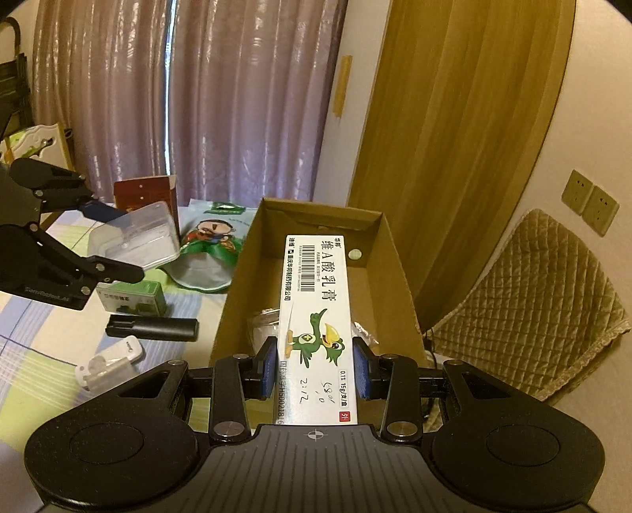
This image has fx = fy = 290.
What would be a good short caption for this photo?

Robot gripper at a cluttered table

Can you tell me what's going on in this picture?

A black gripper holds a white box with Chinese writing in front of an open cardboard box, beside a table with a checked cloth and assorted small items.

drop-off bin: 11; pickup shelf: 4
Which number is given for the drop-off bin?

The drop-off bin is number 11.

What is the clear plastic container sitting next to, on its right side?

A green and white bag with a cartoon figure

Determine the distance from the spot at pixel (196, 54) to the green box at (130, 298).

Estimated: 1265 millimeters.

